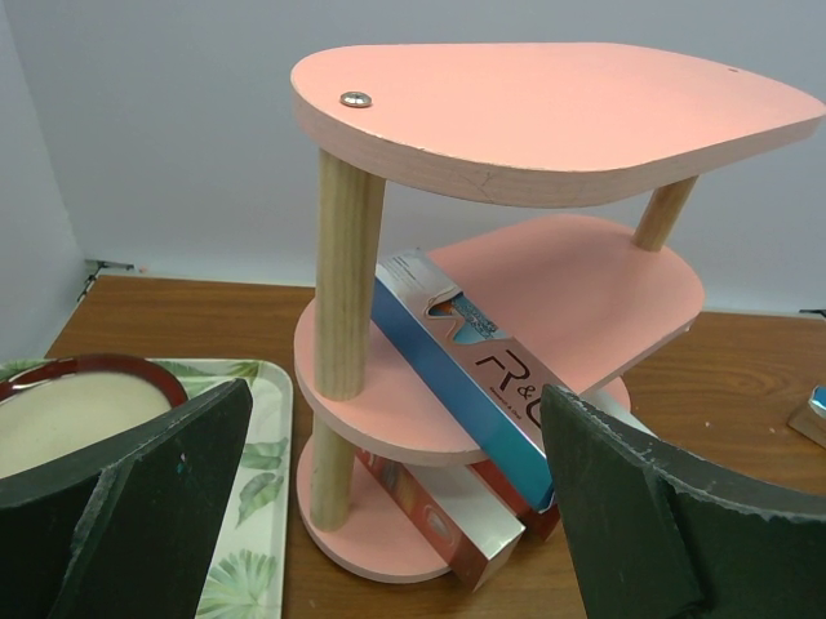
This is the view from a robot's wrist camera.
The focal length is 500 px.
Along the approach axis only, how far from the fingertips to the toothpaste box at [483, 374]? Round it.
0.08m forward.
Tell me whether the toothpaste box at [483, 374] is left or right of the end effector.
Easy: right.
